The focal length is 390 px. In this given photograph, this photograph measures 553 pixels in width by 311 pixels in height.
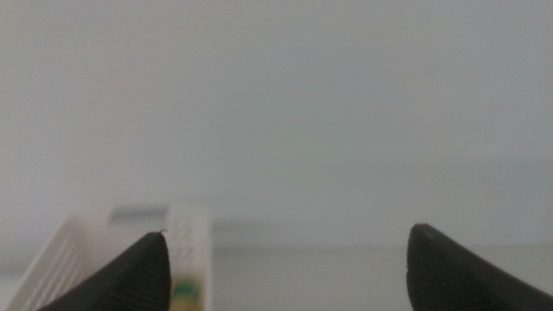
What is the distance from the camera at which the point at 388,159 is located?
629mm

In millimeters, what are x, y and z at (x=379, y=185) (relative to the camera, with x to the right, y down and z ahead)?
(171, 49, 648)

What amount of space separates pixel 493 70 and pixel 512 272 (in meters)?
0.326

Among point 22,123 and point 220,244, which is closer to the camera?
point 22,123

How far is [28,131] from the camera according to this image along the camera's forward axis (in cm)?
54.9

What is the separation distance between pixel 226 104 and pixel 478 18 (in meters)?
0.367

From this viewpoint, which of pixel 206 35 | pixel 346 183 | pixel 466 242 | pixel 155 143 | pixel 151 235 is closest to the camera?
pixel 151 235

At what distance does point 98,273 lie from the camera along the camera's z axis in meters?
0.090

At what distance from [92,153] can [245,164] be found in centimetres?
22.3

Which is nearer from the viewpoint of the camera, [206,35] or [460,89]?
[206,35]

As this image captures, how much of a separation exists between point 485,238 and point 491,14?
39.7 centimetres

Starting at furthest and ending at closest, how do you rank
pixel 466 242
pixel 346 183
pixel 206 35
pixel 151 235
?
pixel 466 242 → pixel 346 183 → pixel 206 35 → pixel 151 235

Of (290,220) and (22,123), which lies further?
(290,220)

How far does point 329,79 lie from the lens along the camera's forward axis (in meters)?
0.562

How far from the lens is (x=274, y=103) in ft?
1.869

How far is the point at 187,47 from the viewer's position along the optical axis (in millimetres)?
521

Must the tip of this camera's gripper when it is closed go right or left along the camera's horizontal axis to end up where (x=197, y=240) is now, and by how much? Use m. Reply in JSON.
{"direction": "left", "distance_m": 0.109}

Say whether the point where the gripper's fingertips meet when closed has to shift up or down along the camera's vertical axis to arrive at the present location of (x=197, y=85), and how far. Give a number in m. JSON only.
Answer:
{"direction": "up", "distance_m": 0.130}

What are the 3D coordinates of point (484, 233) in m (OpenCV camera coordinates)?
(0.375, 0.140, 0.710)

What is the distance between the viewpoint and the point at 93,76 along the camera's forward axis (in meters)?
0.524

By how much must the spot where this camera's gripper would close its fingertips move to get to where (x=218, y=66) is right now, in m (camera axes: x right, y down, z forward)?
(-0.084, -0.153, 0.418)

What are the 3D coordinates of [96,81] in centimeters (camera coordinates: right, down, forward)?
(-24.1, -10.0, 52.7)

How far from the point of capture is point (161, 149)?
58.1cm

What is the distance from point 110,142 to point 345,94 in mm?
348

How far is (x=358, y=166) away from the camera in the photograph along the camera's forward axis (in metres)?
0.629

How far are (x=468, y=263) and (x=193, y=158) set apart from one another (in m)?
0.533

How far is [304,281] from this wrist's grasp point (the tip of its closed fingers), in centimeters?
51.8
